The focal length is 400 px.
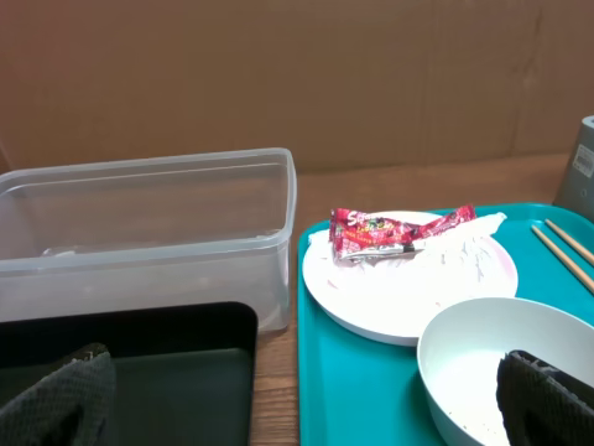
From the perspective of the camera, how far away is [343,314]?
30.9 centimetres

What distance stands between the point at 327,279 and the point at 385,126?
0.323m

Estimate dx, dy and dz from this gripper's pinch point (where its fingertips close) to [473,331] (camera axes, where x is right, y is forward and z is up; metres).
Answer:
(0.120, 0.177, -0.041)

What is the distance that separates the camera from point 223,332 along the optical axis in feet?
1.019

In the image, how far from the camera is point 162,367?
0.307m

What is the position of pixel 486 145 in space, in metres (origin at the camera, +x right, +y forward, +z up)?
(0.289, 0.600, 0.117)

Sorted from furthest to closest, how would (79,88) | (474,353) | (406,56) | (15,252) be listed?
(79,88), (406,56), (15,252), (474,353)

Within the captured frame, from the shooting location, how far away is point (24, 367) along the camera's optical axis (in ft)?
1.049

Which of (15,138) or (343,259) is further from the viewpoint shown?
(15,138)

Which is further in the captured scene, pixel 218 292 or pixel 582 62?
pixel 582 62

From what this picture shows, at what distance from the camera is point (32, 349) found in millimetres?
312

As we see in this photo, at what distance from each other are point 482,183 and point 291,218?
0.357 m

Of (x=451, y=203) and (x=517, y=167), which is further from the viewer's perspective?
(x=517, y=167)

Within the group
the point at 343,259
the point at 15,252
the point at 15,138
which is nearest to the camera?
the point at 343,259

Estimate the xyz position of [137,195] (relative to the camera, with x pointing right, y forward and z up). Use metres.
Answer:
(-0.177, 0.454, 0.031)

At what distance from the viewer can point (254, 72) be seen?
555mm

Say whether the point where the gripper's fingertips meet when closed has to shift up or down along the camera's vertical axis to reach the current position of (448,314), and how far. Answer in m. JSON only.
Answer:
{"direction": "down", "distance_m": 0.027}

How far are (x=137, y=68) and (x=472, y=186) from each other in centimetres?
48.5

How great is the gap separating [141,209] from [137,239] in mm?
39

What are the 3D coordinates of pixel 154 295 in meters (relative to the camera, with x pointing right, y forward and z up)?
(-0.106, 0.300, -0.054)

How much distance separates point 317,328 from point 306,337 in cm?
2.1

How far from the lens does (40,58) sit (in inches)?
22.13

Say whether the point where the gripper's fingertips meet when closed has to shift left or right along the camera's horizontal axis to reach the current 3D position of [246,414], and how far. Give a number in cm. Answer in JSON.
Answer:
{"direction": "left", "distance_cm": 3.5}

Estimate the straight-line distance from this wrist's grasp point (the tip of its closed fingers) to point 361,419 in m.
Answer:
0.191

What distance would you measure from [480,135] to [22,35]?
2.156 ft

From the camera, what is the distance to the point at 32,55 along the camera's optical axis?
22.04 inches

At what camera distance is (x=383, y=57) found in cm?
53.8
